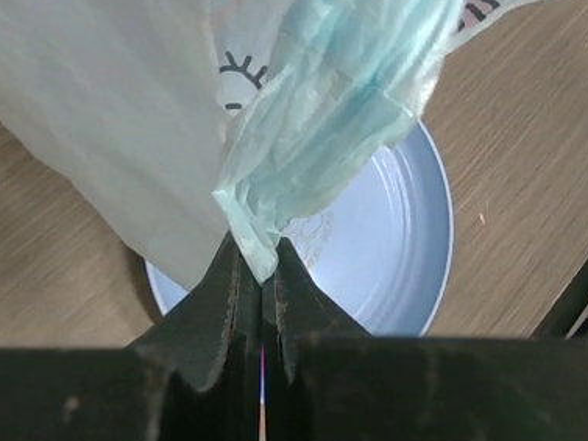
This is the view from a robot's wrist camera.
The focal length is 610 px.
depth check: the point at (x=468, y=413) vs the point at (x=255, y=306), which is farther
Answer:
The point at (x=255, y=306)
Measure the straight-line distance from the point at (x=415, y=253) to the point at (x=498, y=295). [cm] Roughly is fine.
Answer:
About 9 centimeters
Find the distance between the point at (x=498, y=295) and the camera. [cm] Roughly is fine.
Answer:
About 45 centimeters
